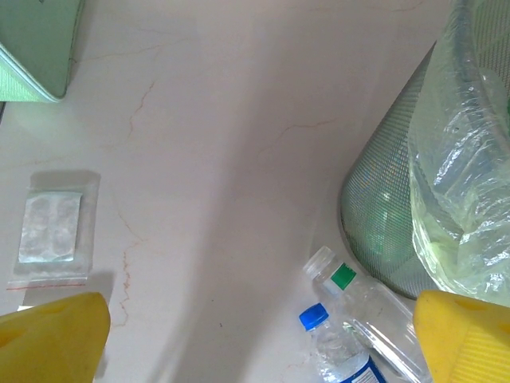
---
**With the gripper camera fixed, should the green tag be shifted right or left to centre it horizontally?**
left

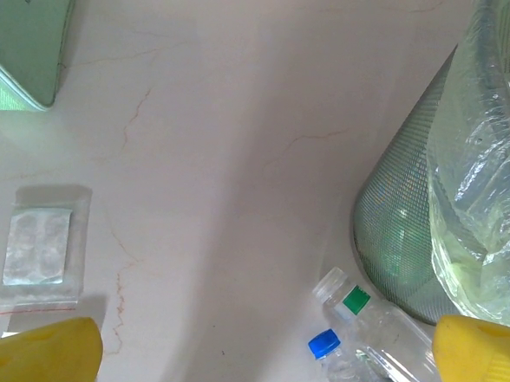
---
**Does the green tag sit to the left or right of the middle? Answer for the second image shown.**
right

